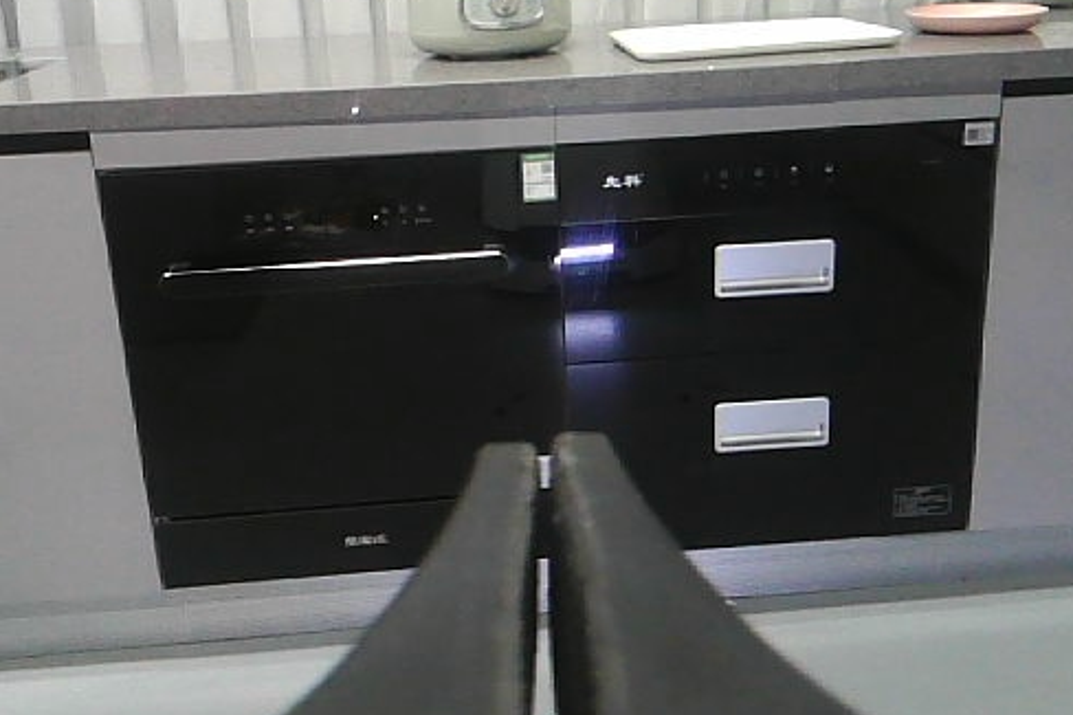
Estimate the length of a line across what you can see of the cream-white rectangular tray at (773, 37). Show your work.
True size ≈ 39.7 cm
Opposite edges: (617, 47), (900, 29)
Size in the image = sqrt((900 - 617)^2 + (47 - 29)^2) = 284 px
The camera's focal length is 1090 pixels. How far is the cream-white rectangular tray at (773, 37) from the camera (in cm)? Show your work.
Depth = focal length * true size / size in the image = 1090 * 39.7 / 284 = 152.4 cm
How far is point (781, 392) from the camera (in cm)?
153.4
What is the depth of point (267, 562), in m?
1.55
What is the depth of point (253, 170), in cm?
138.8
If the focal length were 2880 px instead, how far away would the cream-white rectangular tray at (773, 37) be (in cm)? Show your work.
Depth = focal length * true size / size in the image = 2880 * 39.7 / 284 = 402.6 cm
